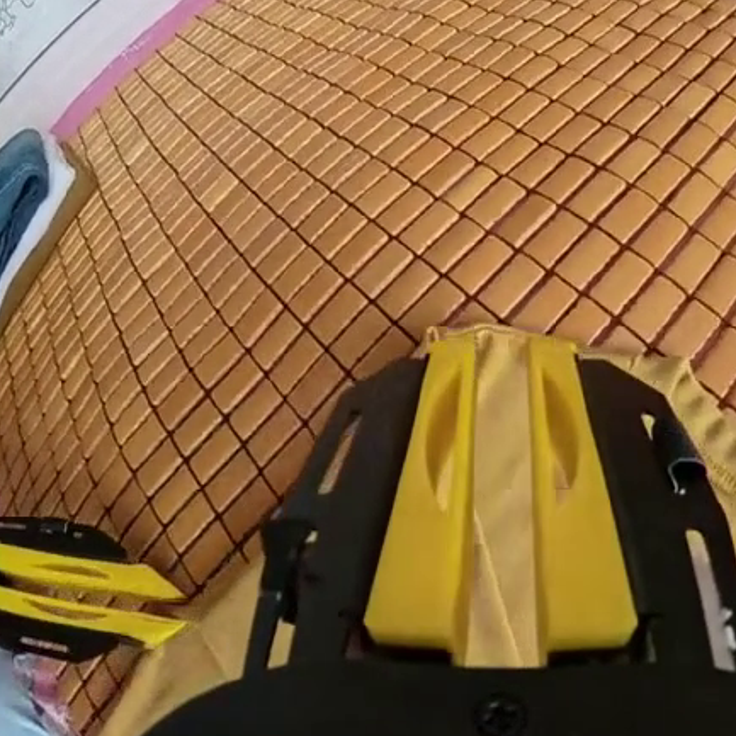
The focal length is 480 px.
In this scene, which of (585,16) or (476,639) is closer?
(476,639)

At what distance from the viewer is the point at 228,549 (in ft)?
0.820

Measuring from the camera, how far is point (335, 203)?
0.301 meters

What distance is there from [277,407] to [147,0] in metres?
0.703

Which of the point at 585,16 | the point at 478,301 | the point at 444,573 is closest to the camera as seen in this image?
the point at 444,573

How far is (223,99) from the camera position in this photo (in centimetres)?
41.9

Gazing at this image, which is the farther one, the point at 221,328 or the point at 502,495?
the point at 221,328

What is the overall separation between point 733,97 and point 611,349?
0.207m

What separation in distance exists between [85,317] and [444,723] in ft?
1.387

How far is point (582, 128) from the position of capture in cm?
25.1

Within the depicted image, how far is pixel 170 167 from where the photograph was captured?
0.410m

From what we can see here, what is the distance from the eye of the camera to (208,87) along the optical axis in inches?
17.42

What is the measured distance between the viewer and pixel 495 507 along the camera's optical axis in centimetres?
20.5

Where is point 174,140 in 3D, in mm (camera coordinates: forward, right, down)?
(425, -198, -211)

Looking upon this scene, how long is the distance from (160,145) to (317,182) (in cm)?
22.8

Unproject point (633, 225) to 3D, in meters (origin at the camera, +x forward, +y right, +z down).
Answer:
(0.217, 0.137, -0.076)

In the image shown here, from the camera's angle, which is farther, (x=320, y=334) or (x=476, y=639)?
(x=320, y=334)

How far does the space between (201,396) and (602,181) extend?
26.9 centimetres

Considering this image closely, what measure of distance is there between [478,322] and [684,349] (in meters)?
0.103

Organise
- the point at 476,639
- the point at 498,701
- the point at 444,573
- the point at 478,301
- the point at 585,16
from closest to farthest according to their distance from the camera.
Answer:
the point at 498,701
the point at 444,573
the point at 476,639
the point at 478,301
the point at 585,16

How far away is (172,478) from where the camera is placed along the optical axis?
0.281 m

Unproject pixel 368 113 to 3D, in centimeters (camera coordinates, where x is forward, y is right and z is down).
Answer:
(32.9, -0.8, -18.7)

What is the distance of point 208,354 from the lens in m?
0.303
